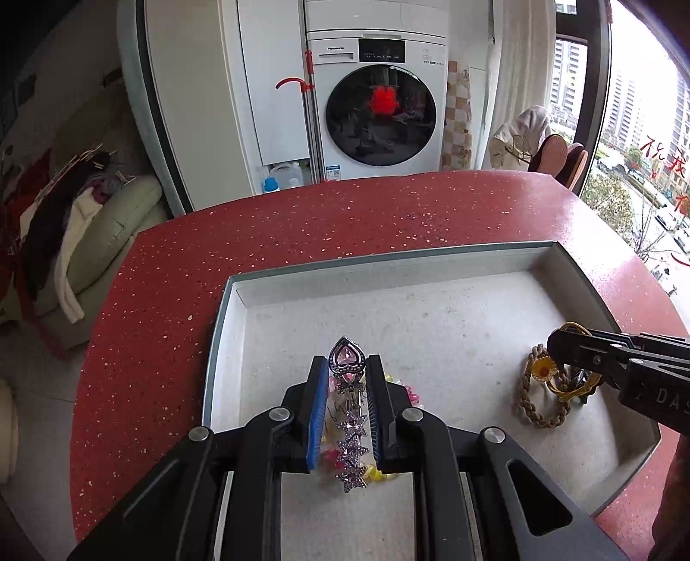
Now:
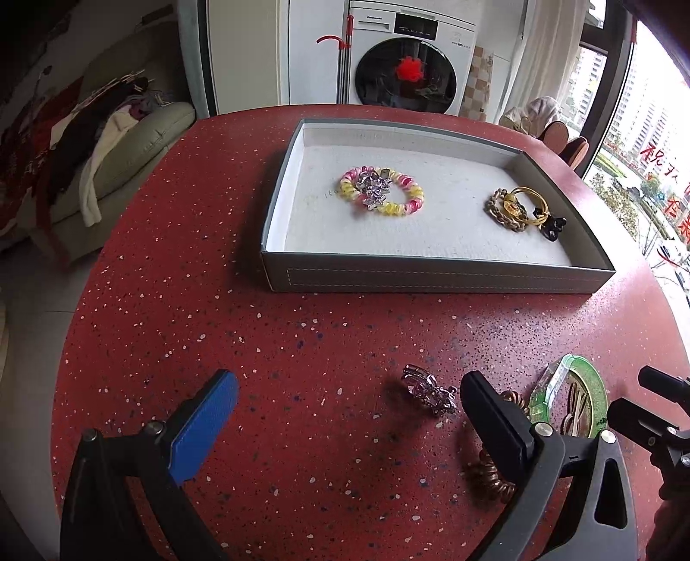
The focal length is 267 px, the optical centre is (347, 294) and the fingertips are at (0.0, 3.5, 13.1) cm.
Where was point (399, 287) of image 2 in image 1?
out of view
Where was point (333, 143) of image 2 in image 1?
[283, 298]
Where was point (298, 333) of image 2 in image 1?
out of view
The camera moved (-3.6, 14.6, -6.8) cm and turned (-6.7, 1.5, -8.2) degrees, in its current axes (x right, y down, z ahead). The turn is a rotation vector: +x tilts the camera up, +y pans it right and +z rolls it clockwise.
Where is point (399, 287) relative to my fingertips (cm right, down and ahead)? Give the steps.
In image 1: out of view, so can't triangulate
Estimated depth ≈ 15.5 cm
Right of the camera = (x - centre x) * depth / focal length = (399 - 347) * 15.5 / 267 = 3.0 cm
Down from the camera = (y - centre y) * depth / focal length = (287 - 294) * 15.5 / 267 = -0.4 cm
From the fingertips = (right, down, depth) - fingertips = (3.0, -0.4, 15.5) - (0.0, 3.5, 13.1) = (3.0, -3.9, 2.4) cm
If I closed now, would that point be between the fingertips? no
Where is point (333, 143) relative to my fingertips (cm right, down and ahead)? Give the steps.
In image 1: (283, 298)
Lens distortion: too large to triangulate
Estimated depth ≈ 26.7 cm
Right of the camera ≈ -1.7 cm
Down from the camera ≈ -17.2 cm
From the fingertips = (right, down, depth) - fingertips = (-1.7, -17.2, 26.7) - (0.0, 3.5, 13.1) = (-1.7, -20.7, 13.6) cm
If I closed now, would that point be between the fingertips? no
